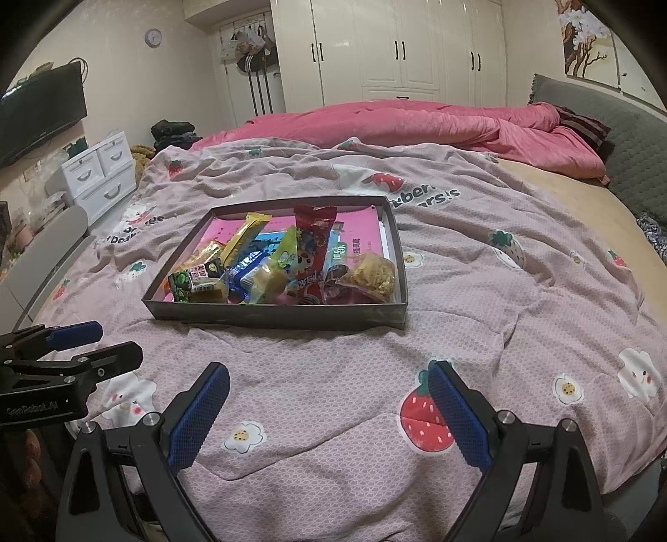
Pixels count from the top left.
depth reading for the shallow dark box seen at <274, 319>	23.9 cm
depth separation point <282, 449> to point <177, 178>	45.2 cm
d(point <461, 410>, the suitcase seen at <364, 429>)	not visible
point <313, 209> distance from lens	19.9 cm
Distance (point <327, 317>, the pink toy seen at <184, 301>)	not in frame
distance from camera to the red packet seen at <313, 246>	20.9 cm
